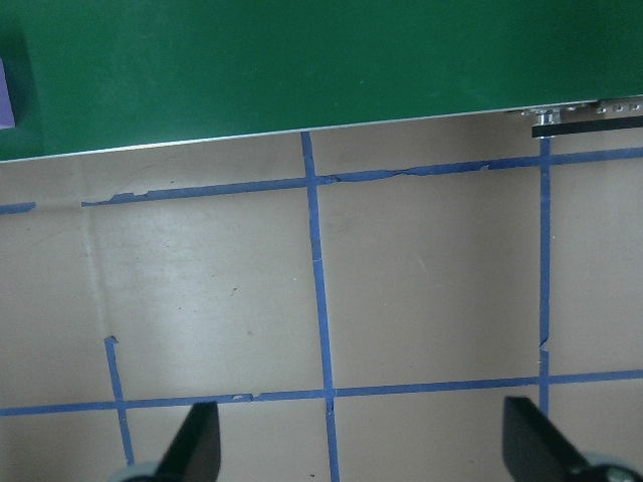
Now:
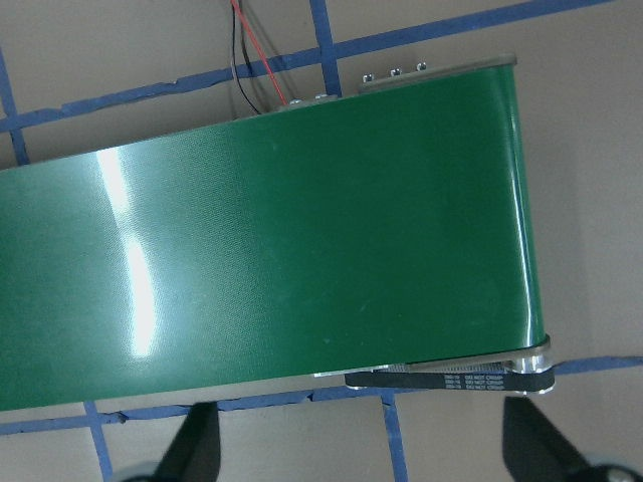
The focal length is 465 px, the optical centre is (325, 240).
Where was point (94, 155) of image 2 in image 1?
out of view
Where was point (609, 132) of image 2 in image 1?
out of view
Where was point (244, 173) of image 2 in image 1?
out of view
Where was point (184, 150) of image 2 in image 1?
out of view
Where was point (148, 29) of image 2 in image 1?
out of view
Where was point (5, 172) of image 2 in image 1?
out of view
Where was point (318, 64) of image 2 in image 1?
out of view
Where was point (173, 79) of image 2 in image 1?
out of view
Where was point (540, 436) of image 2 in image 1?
on the gripper
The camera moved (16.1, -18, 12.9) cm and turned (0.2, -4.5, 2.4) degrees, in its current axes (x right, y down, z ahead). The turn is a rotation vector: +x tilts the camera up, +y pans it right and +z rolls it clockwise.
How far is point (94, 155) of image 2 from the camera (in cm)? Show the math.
In image 1: out of view, so can't triangulate
Depth by eye ≈ 26.7 cm
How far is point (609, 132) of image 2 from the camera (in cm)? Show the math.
In image 1: out of view, so can't triangulate
Depth by eye ≈ 29.7 cm
